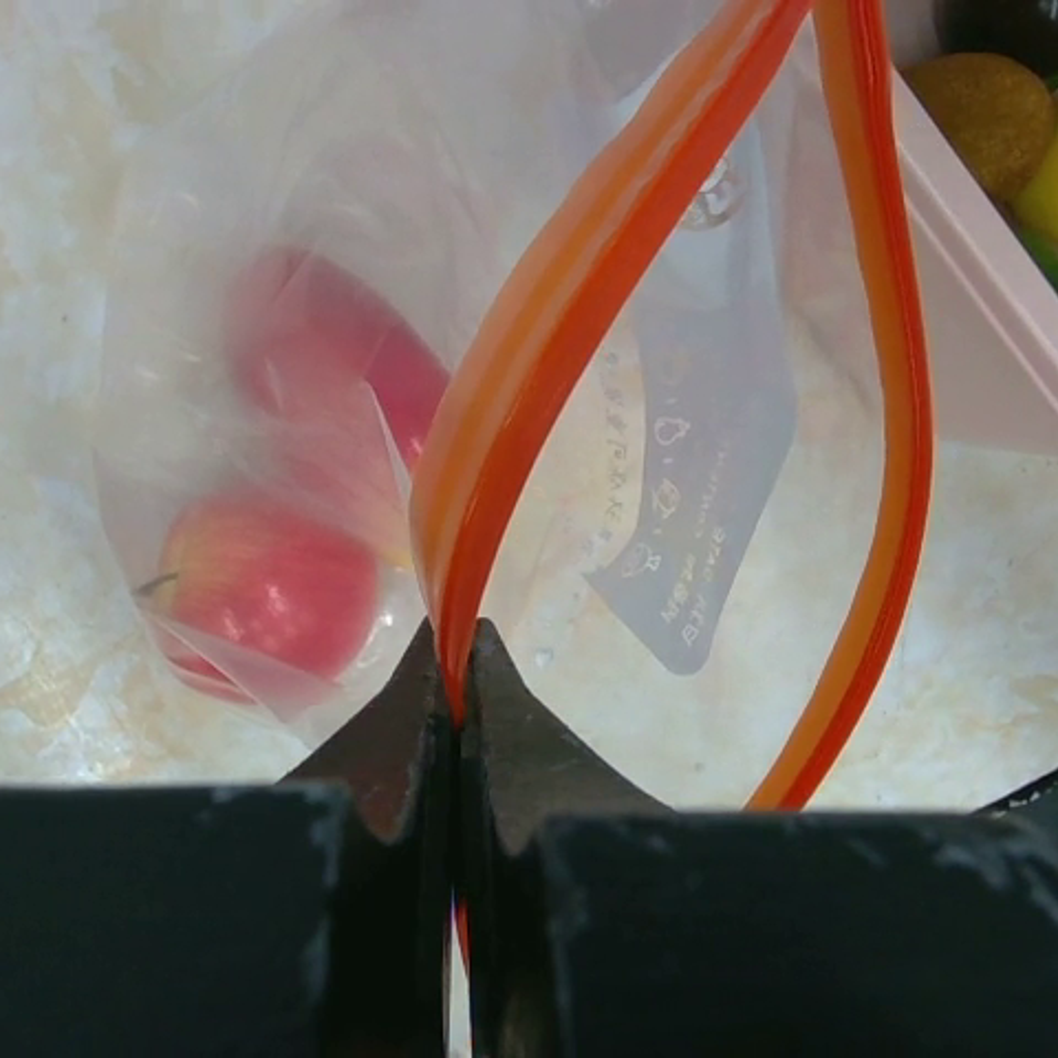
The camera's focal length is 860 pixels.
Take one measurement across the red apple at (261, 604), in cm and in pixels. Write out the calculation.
Physical span ~ 8.5 cm
Endpoints: (161, 557), (358, 651)
Span in pixels = sqrt((358 - 161)**2 + (651 - 557)**2) = 218 px
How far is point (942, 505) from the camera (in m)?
0.383
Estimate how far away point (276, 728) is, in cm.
35.4
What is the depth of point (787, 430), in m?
0.368
